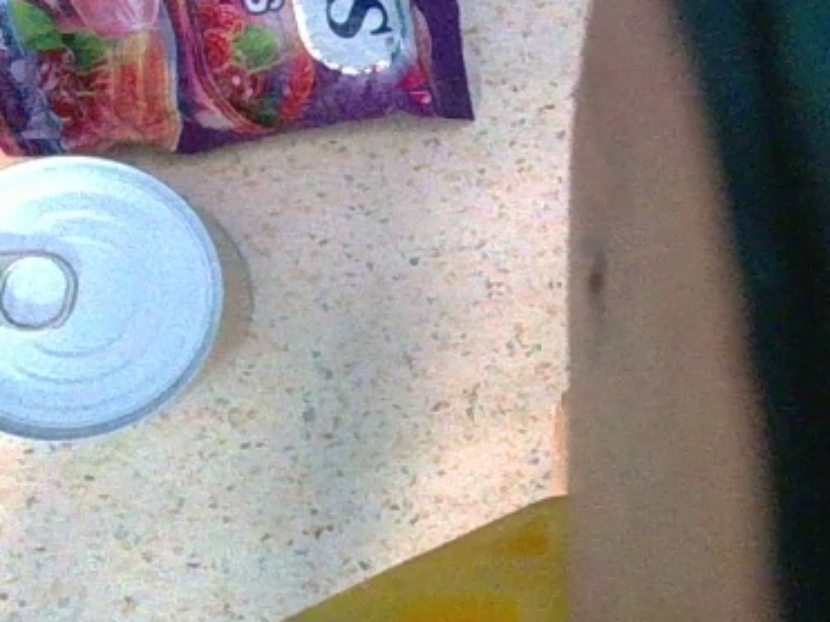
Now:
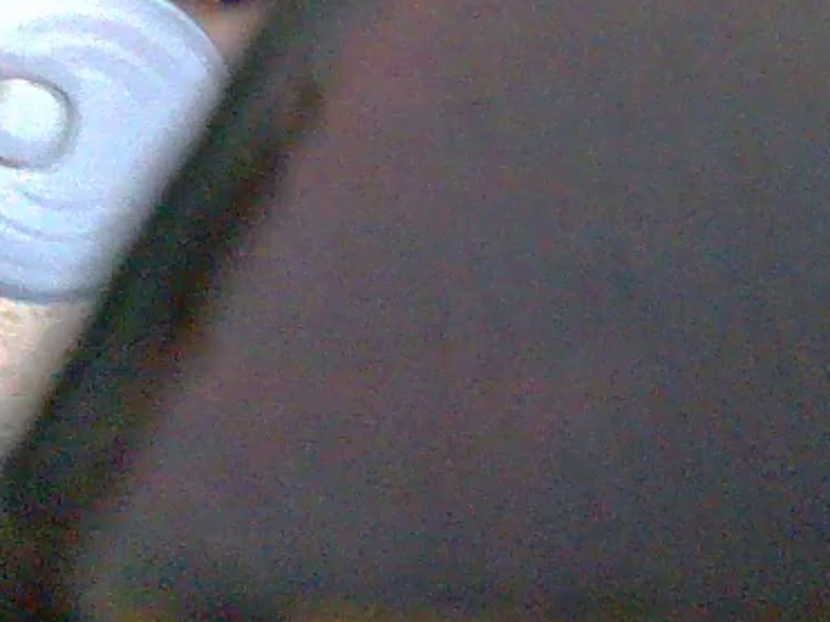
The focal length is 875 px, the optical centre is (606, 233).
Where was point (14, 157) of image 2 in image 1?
[27, 320]
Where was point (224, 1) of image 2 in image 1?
[180, 152]
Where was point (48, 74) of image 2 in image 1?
[50, 247]
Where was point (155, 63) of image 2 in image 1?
[138, 224]
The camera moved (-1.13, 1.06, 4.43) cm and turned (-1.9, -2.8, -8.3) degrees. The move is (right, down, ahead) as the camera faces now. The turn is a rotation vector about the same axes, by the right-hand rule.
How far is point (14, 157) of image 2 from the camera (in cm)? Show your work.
Match in image 1: (27, 320)
Lens distortion: small
Corrected for the turn = (27, 320) rotated by (1.9, 2.8, 8.3) degrees = (83, 210)
Shift in x = 83 - 14 = 69 px
Pixels from centre = 83 - 606 = -523 px
Depth = (focal length * move right - pixels from centre * move ahead) / shift = (875 * (-1.13) - (-523) * 4.43) / 69 = (-988.75 - (-2316.89)) / 69 = 1328.14 / 69 = 19.2 cm
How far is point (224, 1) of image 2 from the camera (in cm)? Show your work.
Match in image 1: (180, 152)
Lens distortion: small
Corrected for the turn = (180, 152) rotated by (1.9, 2.8, 8.3) degrees = (248, 68)
Shift in y = 68 - 1 = 67 px
Pixels from centre = 68 - 233 = -165 px
Depth = (focal length * move down - pixels from centre * move ahead) / shift = (875 * 1.06 - (-165) * 4.43) / 67 = (927.5 - (-730.95)) / 67 = 1658.45 / 67 = 24.8 cm
